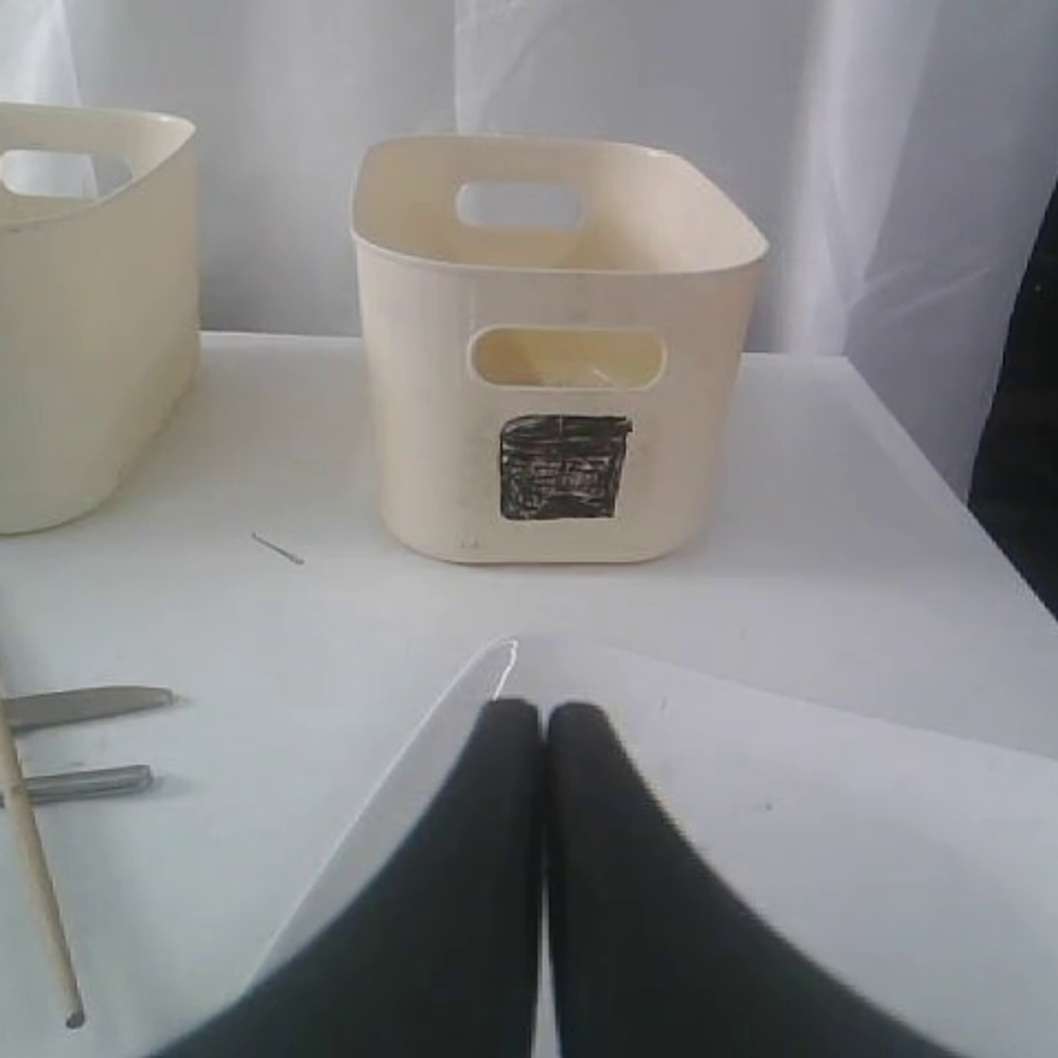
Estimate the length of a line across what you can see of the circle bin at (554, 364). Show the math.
True span ≈ 14.3 cm
Edges: (366, 349), (741, 349)
Span in the image = 741 − 366 = 375 px
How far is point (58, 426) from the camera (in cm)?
43.9
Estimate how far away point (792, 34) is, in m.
0.64
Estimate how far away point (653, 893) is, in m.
0.08
